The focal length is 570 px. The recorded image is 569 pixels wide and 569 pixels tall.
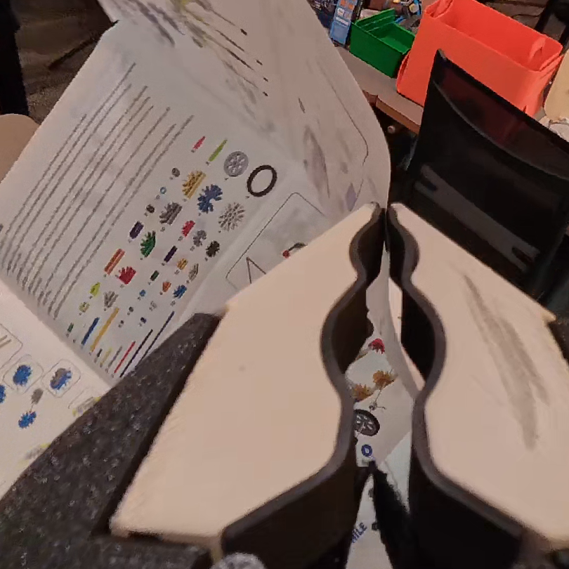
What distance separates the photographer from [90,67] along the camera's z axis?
362mm

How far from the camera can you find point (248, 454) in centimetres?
7.5

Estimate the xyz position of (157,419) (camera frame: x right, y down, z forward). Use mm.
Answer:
(-16, 18, 82)

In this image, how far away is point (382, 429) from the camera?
11.69 inches

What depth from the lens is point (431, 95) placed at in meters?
1.259

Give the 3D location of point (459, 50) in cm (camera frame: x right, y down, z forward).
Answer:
(53.6, -70.3, 160.0)

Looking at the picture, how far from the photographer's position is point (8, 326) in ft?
1.399

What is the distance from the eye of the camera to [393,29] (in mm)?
2044

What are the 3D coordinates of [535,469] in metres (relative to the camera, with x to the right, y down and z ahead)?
(0.032, 0.023, 0.066)

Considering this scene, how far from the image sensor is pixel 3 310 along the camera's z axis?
16.87 inches

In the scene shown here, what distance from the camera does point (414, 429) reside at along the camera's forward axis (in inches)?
2.93

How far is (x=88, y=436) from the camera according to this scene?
0.081 m
